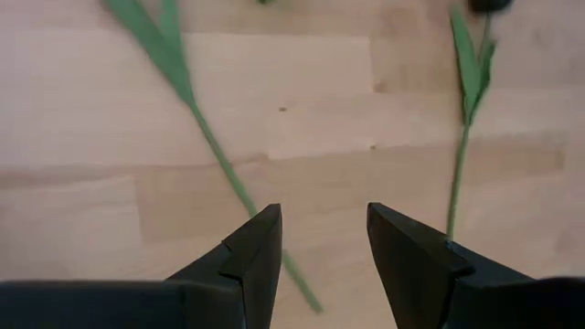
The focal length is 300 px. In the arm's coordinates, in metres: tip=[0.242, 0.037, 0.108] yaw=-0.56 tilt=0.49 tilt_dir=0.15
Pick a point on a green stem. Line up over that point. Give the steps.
Green stem: at (225, 166)
Where the gripper would land: (249, 187)
Gap right in the picture ~ -0.018 m
Gap up in the picture ~ 0.016 m
Picture right, in the arm's axes = (cos(yaw), sin(yaw)) = (cos(-0.56), sin(-0.56)) = (0.847, -0.531)
Picture up, in the arm's axes = (-sin(yaw), cos(yaw)) = (0.531, 0.847)
Move = gap right * picture right + gap up * picture up = -0.018 * (0.847, -0.531) + 0.016 * (0.531, 0.847) = (-0.007, 0.023) m
Goal = tip + move = (0.242, 0.037) + (-0.007, 0.023) = (0.235, 0.060) m
Length of the move = sqrt((-0.007)**2 + 0.023**2) = 0.024 m
Lined up before the move (within 0.02 m)? 0.024 >= 0.02, so no
